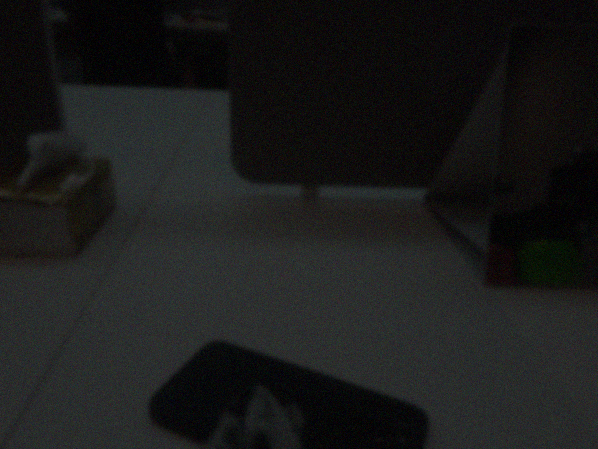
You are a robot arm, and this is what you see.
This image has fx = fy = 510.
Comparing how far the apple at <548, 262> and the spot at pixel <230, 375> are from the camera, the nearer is the spot at pixel <230, 375>.
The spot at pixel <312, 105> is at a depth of 60.4 cm.
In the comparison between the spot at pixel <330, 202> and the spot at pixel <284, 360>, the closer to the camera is the spot at pixel <284, 360>.
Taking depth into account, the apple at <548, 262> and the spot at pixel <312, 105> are 30.3 cm apart.
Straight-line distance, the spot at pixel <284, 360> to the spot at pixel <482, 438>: 13.9 cm.
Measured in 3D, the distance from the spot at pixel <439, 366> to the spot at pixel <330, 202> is 31.9 cm.
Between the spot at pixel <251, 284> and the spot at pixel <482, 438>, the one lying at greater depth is the spot at pixel <251, 284>.
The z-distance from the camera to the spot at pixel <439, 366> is 37.4 cm.
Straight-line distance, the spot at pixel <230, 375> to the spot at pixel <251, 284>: 13.4 cm.
